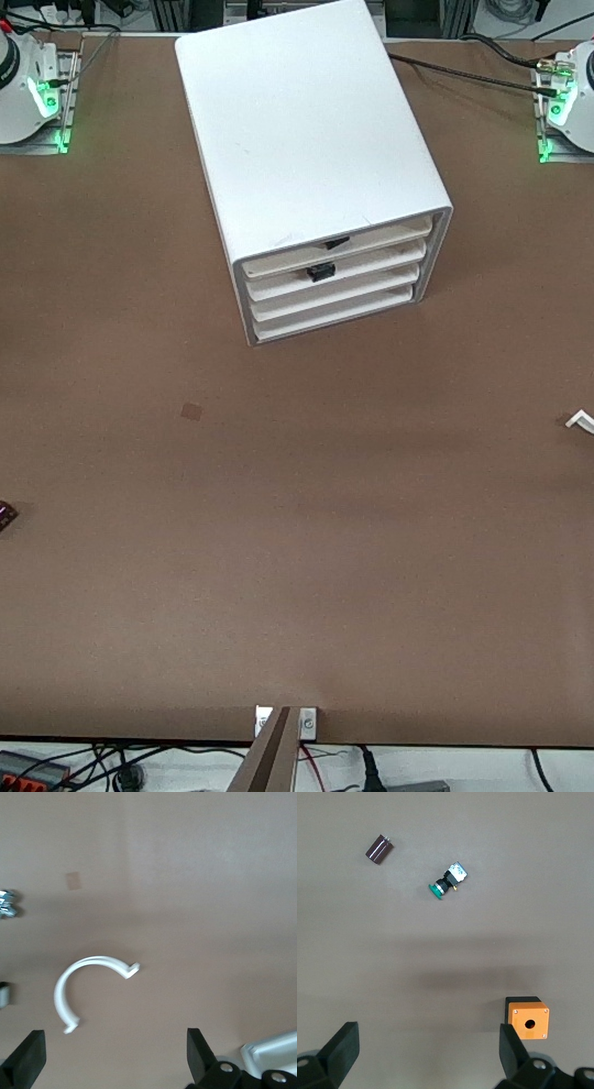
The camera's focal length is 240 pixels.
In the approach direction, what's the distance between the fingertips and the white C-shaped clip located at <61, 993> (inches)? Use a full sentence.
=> Depth-wise, along the approach, the white C-shaped clip located at <61, 993> lies in front of the fingers by 11.6 inches.
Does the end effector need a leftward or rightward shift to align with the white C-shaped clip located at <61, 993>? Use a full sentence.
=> Horizontally, the white C-shaped clip located at <61, 993> is offset from the gripper to the left.
